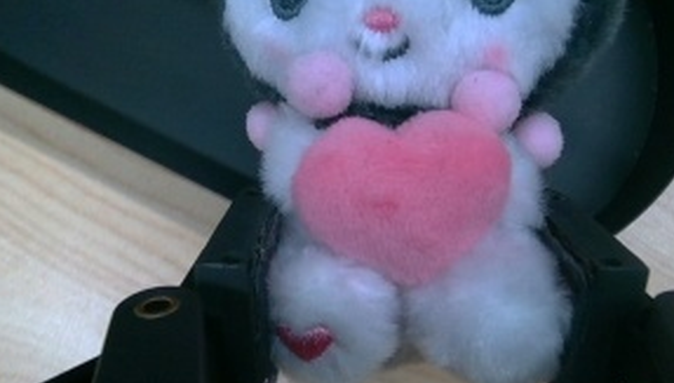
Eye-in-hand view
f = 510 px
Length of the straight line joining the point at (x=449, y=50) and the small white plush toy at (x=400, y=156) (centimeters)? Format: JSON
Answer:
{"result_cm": 1.6}
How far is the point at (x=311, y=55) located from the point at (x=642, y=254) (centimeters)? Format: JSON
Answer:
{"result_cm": 14.7}
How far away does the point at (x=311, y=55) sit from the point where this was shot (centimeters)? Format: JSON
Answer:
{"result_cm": 6.7}
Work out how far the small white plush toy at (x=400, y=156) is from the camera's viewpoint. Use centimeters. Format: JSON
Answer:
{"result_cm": 6.1}
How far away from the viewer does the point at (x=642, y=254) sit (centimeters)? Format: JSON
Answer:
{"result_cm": 16.3}
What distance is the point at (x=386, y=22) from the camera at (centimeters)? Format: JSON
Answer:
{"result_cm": 6.4}
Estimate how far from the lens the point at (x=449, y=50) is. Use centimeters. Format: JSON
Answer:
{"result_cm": 6.5}
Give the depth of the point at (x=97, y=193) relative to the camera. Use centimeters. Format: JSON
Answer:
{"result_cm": 17.3}
